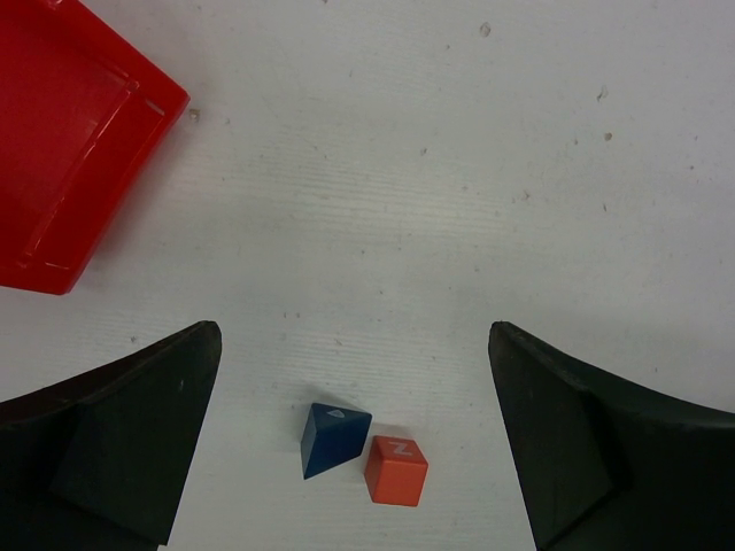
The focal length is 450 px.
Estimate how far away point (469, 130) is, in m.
0.278
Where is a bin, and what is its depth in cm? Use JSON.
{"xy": [69, 138], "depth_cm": 23.3}
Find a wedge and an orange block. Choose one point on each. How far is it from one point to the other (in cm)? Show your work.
Wedge: at (333, 437), depth ≈ 26.0 cm
Orange block: at (396, 471), depth ≈ 26.6 cm
Difference across the image ≈ 4.3 cm
Depth difference = 26.6 − 26.0 = 0.6 cm
Distance = √(difference across the image² + depth difference²) = √(4.3² + 0.6²) = 4.3 cm
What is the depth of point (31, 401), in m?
0.082
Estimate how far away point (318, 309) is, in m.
0.274
